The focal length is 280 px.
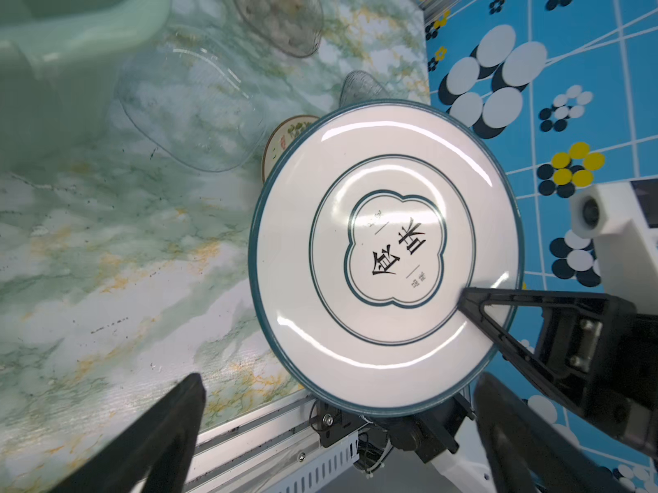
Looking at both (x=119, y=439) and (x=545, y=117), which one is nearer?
(x=119, y=439)

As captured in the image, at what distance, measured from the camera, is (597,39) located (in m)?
0.447

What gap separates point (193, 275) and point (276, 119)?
0.227m

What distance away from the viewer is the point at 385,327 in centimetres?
18.9

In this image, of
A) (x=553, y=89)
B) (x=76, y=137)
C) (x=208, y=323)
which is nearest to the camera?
(x=76, y=137)

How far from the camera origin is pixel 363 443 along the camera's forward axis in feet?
1.456

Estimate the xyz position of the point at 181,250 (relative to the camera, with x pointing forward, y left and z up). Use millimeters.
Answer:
(310, 162, -3)

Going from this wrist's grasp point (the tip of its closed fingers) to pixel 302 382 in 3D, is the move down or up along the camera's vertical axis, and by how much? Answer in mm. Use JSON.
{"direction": "down", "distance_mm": 31}

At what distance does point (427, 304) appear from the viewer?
0.196 m

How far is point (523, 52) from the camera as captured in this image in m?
0.532

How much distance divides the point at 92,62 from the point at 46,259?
0.668 ft

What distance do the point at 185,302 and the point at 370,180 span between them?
0.248 m

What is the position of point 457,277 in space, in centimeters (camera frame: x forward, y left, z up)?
(19.9, -9.3, -2.1)

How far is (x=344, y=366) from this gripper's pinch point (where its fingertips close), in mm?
88

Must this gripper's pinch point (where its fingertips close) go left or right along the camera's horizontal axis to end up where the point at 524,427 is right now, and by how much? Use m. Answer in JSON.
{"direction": "right", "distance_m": 0.048}

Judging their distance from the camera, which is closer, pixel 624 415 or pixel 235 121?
pixel 624 415

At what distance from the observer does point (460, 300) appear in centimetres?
19.7

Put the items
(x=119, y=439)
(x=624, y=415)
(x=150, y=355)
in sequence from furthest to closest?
(x=150, y=355) → (x=624, y=415) → (x=119, y=439)

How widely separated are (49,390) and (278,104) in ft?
1.240

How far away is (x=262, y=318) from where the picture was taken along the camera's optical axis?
16.2 cm

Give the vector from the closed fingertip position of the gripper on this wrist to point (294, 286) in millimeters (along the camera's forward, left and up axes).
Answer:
(70, 22, 23)

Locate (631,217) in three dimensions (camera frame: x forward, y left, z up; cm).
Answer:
(16.4, -18.5, 1.7)

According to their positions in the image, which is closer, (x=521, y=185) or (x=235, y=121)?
(x=235, y=121)

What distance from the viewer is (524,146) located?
0.543 meters

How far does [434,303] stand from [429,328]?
0.66 inches

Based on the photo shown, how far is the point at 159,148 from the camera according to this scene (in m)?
0.300

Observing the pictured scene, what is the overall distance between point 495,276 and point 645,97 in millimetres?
485
